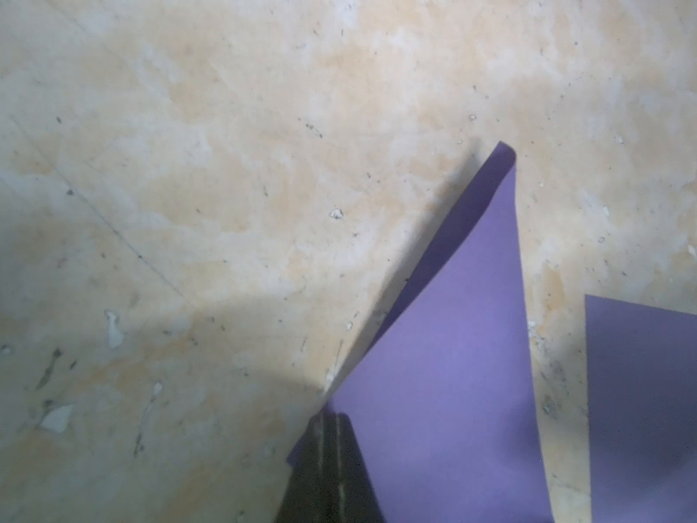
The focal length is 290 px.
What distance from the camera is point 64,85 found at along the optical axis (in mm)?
74

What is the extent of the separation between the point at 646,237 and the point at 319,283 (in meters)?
0.17

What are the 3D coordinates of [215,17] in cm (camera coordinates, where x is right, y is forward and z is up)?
(-4.1, 8.9, 7.1)

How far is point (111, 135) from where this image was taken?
0.08 meters

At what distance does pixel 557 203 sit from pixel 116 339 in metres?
0.17

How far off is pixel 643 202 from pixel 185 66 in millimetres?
214

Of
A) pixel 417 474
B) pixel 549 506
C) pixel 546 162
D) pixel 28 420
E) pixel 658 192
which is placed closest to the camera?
pixel 28 420

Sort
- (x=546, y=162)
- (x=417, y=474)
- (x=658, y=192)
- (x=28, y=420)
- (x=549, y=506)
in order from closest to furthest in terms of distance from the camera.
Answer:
1. (x=28, y=420)
2. (x=417, y=474)
3. (x=549, y=506)
4. (x=546, y=162)
5. (x=658, y=192)

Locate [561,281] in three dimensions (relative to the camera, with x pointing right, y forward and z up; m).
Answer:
(0.092, 0.132, -0.008)

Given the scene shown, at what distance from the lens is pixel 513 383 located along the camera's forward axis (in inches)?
4.31

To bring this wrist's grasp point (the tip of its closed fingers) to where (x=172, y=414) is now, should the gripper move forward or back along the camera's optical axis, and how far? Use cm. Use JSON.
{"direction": "back", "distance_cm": 2.0}

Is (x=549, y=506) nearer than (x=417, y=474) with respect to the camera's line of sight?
No

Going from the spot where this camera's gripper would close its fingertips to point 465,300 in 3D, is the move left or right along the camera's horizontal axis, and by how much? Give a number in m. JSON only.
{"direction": "right", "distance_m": 0.045}

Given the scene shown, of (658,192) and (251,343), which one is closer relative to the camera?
(251,343)

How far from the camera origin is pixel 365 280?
0.10 metres

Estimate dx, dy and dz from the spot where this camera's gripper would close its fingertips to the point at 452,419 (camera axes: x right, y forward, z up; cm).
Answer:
(3.9, 0.3, 0.2)

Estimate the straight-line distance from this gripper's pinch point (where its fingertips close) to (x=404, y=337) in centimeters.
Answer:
3.6

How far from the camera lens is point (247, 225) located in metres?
0.09

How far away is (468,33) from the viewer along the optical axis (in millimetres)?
127

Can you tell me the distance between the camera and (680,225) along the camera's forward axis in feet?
0.55

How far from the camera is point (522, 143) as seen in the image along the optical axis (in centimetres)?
13.2

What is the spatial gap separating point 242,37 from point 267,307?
80 mm

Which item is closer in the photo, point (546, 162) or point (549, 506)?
point (549, 506)

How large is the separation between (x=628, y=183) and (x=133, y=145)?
8.49 inches

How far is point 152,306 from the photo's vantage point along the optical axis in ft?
0.25

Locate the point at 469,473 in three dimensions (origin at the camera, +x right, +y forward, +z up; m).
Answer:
(0.040, 0.098, -0.066)

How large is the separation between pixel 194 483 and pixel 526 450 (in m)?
0.11
